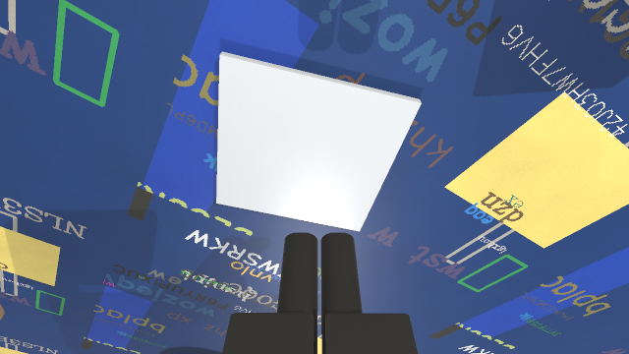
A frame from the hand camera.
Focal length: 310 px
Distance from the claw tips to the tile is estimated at 4.3 centimeters.
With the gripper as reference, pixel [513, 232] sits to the right.
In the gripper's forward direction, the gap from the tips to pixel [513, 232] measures 3.7 centimeters.
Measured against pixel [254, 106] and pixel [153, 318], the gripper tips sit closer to pixel [254, 106].
